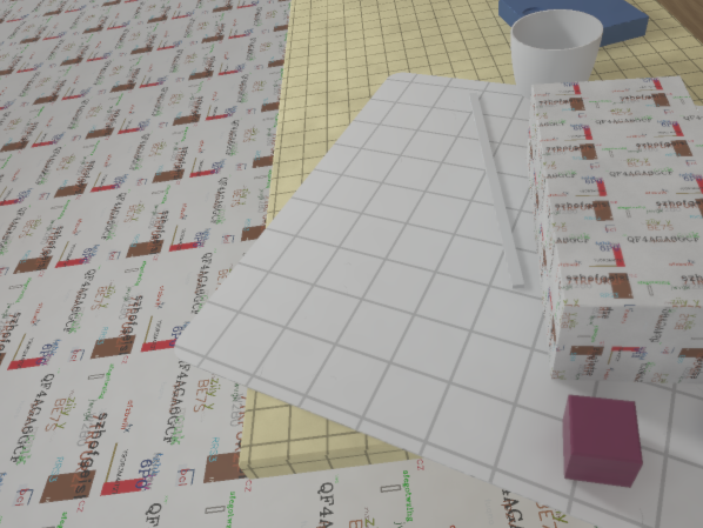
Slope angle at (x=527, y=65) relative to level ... 84°
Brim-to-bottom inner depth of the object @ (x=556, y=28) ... 57 millimetres
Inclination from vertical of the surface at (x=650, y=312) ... 2°
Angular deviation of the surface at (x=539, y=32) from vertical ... 6°
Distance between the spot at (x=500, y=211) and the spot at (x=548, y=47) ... 263 millimetres
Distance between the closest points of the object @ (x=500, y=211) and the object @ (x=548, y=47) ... 44 millimetres
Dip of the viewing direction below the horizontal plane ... 47°
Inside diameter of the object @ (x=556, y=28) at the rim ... 90 millimetres
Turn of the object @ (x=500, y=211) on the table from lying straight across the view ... 88°
